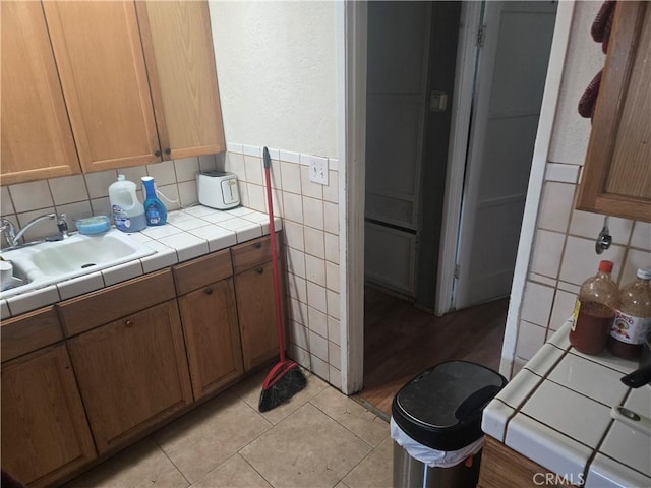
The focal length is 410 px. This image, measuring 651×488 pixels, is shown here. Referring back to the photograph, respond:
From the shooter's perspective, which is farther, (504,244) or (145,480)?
(504,244)

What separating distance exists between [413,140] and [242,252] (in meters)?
1.31

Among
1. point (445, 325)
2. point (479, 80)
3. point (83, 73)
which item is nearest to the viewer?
point (83, 73)

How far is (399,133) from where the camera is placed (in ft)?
8.50

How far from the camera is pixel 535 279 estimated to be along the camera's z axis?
3.91 feet

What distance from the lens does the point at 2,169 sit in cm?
151

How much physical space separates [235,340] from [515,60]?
213cm

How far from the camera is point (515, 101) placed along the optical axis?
2367mm

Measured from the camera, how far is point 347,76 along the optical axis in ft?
4.99

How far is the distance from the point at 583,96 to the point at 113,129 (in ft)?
5.60

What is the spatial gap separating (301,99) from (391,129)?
106 centimetres

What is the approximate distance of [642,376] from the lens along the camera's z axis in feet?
2.76

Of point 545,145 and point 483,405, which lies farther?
point 483,405

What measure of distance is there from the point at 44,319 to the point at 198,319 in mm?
593

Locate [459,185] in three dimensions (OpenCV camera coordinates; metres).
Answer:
(0.78, -0.34, 2.38)

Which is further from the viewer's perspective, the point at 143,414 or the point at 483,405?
the point at 143,414

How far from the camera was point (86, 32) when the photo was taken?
5.24ft

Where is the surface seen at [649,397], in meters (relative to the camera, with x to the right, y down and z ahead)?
(0.69, 0.33, 0.87)

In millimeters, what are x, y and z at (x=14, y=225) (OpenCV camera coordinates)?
(-1301, -79, 1714)

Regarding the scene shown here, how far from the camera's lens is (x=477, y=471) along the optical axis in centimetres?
132

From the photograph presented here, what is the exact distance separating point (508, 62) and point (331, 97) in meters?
1.25

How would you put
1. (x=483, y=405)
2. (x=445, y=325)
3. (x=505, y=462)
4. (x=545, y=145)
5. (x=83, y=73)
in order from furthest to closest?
(x=445, y=325), (x=83, y=73), (x=483, y=405), (x=545, y=145), (x=505, y=462)

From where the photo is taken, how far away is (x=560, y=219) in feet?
3.61
